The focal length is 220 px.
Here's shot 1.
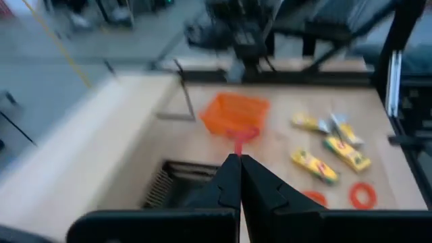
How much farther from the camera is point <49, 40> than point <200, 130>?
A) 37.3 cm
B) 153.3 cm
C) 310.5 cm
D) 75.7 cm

C

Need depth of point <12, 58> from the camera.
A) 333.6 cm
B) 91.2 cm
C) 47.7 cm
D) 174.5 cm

A

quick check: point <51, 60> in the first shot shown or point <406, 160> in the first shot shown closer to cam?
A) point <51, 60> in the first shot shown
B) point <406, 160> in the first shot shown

B

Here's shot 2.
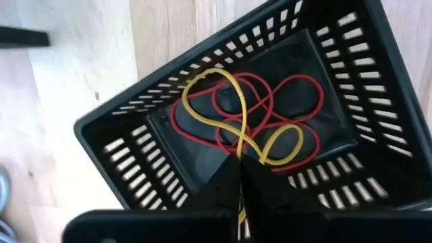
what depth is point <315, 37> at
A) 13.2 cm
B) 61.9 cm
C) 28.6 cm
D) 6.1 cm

A

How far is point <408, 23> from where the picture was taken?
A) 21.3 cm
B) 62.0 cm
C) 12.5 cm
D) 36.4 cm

C

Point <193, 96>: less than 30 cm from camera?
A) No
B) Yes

B

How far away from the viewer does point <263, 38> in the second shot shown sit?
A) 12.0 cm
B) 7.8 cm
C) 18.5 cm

A

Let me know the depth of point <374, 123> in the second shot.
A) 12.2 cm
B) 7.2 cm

A

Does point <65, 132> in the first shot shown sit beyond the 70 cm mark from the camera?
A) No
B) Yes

A

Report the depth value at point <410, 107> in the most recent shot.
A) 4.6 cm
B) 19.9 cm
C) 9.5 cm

C

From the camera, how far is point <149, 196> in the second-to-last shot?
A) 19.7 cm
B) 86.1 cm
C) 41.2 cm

C

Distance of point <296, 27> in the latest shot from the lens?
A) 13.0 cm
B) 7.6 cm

A

